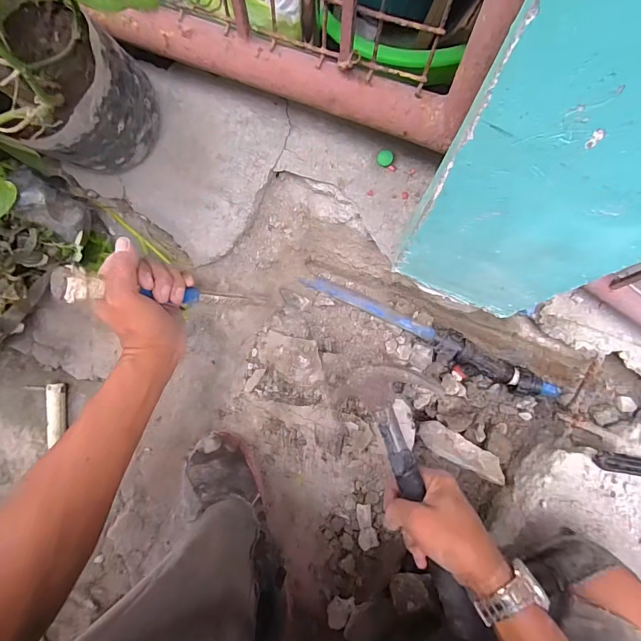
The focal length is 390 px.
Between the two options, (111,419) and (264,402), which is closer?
(111,419)

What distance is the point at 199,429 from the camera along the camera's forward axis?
56.5cm

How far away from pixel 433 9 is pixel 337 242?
284 millimetres

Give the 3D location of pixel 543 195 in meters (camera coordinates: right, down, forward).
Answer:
(0.164, -0.092, 0.289)

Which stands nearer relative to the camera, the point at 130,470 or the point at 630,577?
the point at 630,577

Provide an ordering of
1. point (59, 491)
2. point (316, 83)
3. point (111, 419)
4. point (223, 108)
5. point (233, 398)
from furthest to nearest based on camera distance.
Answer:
point (233, 398), point (223, 108), point (316, 83), point (111, 419), point (59, 491)

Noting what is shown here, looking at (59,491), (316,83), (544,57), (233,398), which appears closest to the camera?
(544,57)

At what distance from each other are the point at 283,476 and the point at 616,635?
39.9cm

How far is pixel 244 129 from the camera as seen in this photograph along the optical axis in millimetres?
503

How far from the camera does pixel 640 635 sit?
0.384 metres

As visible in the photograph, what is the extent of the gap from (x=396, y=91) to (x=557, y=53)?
0.239m

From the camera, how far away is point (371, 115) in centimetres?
42.2

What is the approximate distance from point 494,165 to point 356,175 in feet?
0.789

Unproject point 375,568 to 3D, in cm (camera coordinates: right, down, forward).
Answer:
(7.8, 35.1, 55.4)

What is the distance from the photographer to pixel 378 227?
0.505 metres

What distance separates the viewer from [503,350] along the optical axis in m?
0.638

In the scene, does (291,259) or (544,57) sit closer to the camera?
(544,57)

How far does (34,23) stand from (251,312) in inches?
15.45

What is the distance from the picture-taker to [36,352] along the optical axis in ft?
1.750

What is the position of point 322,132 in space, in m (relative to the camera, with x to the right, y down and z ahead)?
(0.003, -0.240, 0.502)

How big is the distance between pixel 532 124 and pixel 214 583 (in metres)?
0.408

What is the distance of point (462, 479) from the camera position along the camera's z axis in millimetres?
617

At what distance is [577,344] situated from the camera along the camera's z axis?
54.5 cm
